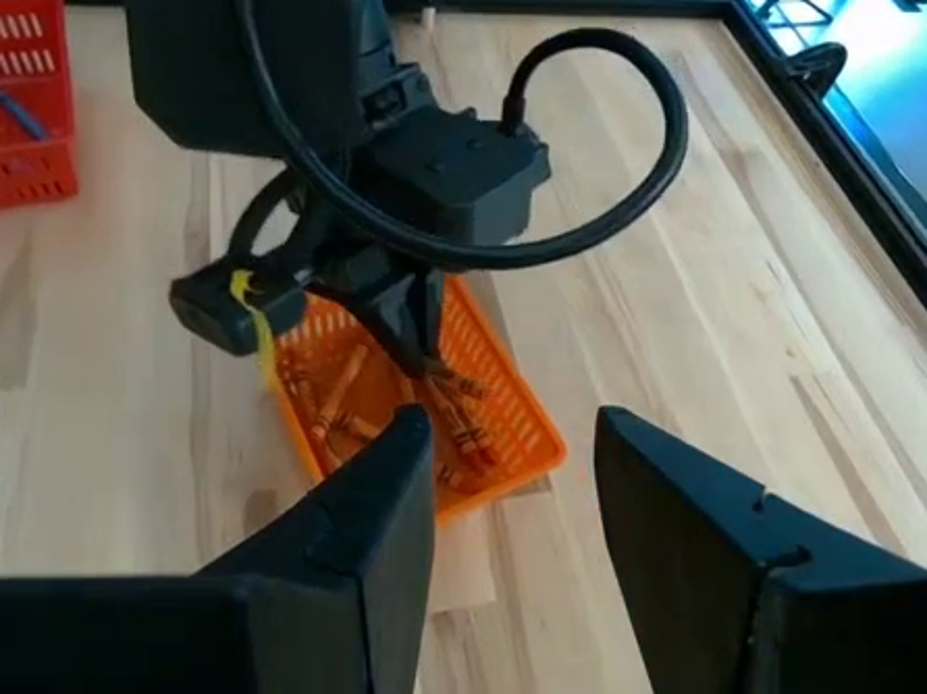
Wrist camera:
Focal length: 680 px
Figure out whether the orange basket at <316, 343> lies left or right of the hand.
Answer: left
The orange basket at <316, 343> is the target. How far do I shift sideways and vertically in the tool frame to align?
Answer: left by 9.4 cm / down by 9.3 cm
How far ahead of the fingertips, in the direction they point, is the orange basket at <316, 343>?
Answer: 26.1 cm
